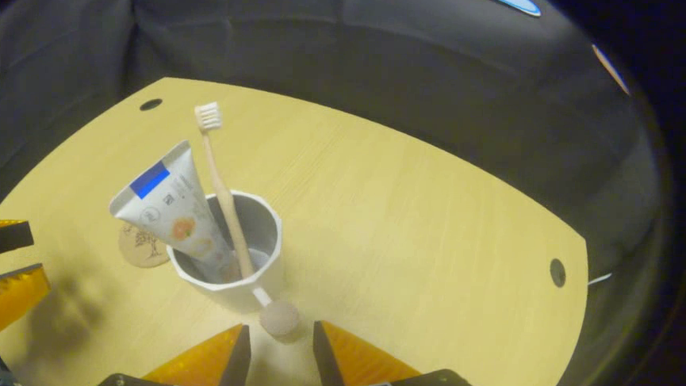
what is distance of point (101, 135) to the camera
36 cm
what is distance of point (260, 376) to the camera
16 cm
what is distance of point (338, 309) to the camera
22 cm
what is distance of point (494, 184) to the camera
41 cm
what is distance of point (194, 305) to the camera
19 cm
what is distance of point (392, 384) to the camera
7 cm
